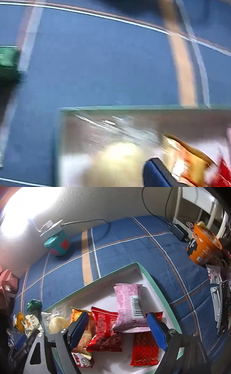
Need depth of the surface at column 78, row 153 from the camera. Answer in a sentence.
From where the picture was taken, the surface at column 78, row 153 is about 0.198 m away.
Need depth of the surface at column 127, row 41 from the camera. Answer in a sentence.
From where the picture was taken, the surface at column 127, row 41 is about 0.286 m away.
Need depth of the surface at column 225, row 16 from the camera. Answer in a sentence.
From where the picture was taken, the surface at column 225, row 16 is about 0.423 m away.
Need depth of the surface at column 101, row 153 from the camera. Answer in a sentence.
From where the picture was taken, the surface at column 101, row 153 is about 0.166 m away.
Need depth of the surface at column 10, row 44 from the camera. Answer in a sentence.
From where the picture was taken, the surface at column 10, row 44 is about 0.230 m away.
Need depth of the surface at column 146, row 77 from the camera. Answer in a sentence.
From where the picture was taken, the surface at column 146, row 77 is about 0.267 m away.
